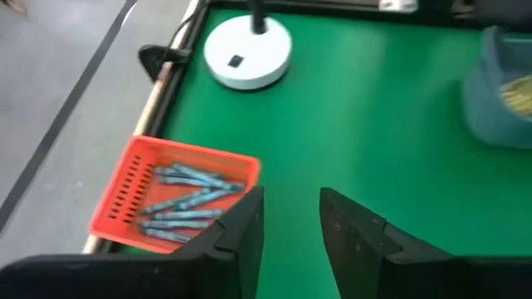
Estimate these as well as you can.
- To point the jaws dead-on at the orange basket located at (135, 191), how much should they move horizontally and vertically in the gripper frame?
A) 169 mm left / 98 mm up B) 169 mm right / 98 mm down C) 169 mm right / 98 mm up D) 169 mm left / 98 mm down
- D
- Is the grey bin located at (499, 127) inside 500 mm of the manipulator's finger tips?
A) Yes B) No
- A
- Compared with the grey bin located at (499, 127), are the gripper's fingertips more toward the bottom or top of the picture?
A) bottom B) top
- A
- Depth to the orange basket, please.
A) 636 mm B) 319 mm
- B
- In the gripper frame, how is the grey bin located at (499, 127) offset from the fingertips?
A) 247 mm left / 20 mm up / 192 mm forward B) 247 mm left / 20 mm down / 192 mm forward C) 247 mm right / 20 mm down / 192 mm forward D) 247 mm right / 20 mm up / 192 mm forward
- C
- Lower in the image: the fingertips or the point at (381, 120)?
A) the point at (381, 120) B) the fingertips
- B
